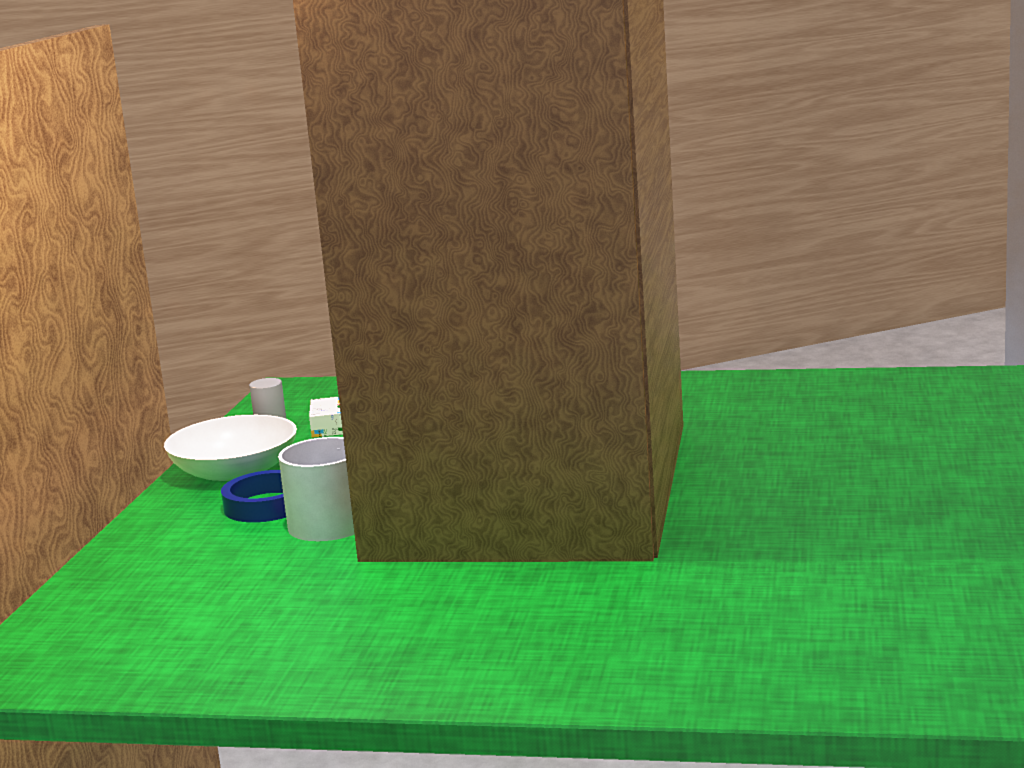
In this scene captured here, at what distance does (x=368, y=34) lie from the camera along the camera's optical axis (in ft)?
4.750

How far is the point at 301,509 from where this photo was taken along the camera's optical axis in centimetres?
167.0

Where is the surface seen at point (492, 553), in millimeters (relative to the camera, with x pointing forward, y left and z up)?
(1589, 19, -167)

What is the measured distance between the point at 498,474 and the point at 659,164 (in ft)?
1.249

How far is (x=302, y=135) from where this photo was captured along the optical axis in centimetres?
441.0

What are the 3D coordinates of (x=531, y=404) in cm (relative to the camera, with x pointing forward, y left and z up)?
(153.3, -1.9, -2.0)

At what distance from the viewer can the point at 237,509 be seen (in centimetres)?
174.2

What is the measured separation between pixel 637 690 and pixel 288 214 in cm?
329.3

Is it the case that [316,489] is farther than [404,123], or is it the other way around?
[316,489]

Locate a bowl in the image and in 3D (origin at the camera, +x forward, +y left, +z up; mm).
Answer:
[230,444], at (1950, 341, -73)

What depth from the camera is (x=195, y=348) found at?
4456mm

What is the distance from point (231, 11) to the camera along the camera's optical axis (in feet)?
13.963

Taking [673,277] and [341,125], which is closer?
[341,125]

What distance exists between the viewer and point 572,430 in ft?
5.033

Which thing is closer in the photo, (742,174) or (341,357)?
(341,357)

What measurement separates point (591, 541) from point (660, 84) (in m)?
0.504

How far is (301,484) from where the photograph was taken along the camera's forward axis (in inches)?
65.36

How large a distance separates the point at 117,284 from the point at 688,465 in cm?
84.2
